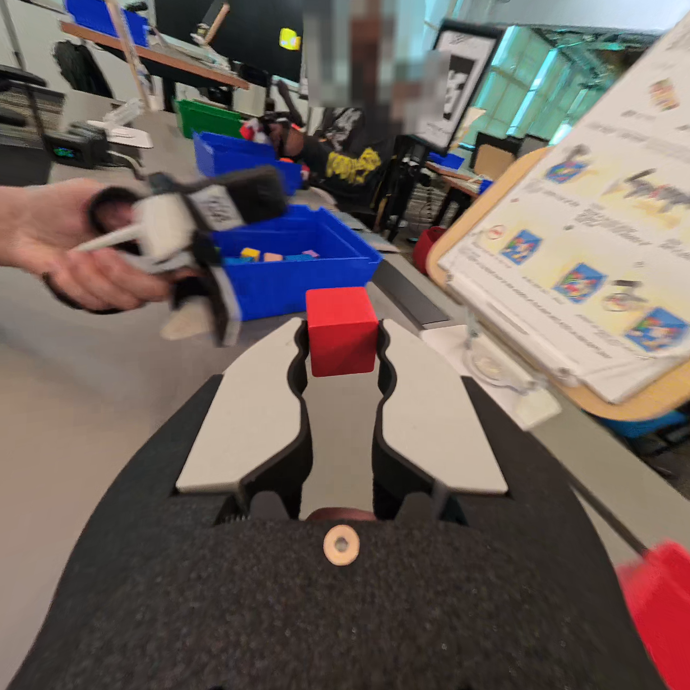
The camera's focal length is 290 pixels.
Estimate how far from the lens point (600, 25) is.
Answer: 358.1 centimetres
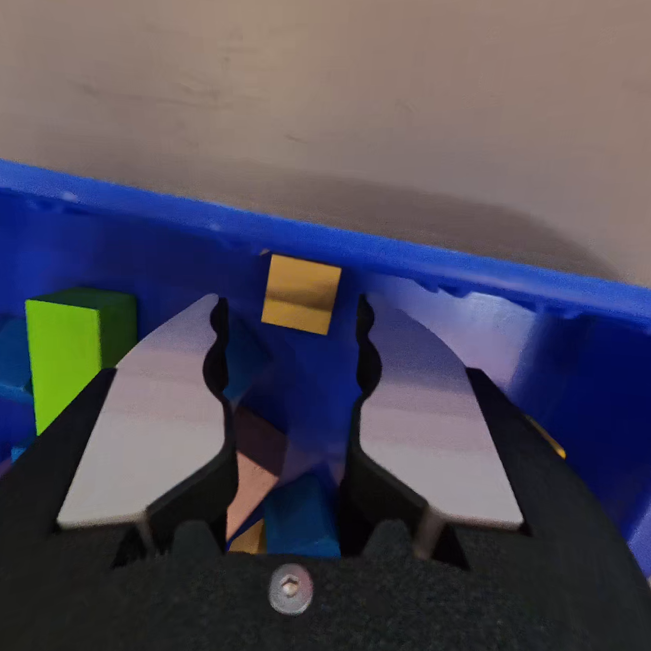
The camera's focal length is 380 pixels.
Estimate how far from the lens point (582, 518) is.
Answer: 6.5 centimetres
